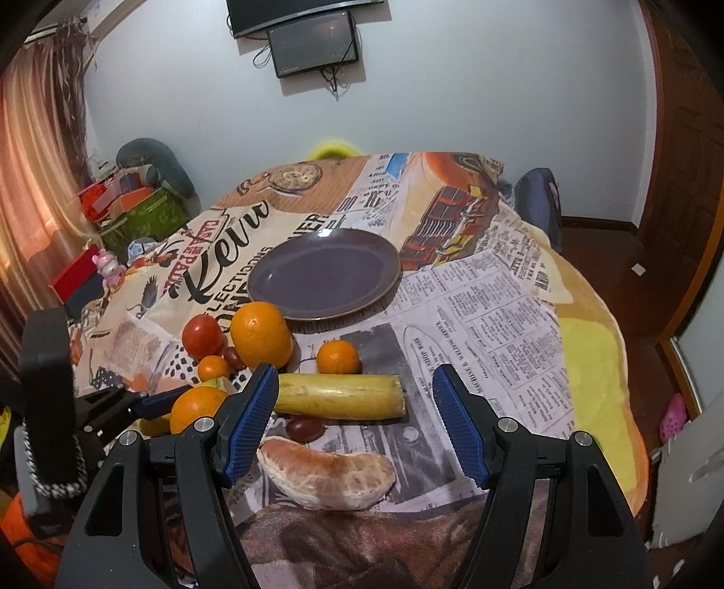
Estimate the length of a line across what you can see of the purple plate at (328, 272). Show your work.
Real size ≈ 19.1 cm
Edges: (250, 297), (397, 253)
Size in the image = √((397 - 250)² + (297 - 253)²) = 153 px
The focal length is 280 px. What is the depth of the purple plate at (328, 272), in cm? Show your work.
Distance = focal length · real size / size in the image = 280 · 19.1 / 153 = 35.0 cm
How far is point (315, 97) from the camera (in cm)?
108.9
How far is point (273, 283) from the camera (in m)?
0.351
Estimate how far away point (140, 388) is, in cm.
24.2
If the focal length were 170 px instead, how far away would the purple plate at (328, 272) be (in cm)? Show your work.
Distance = focal length · real size / size in the image = 170 · 19.1 / 153 = 21.2 cm
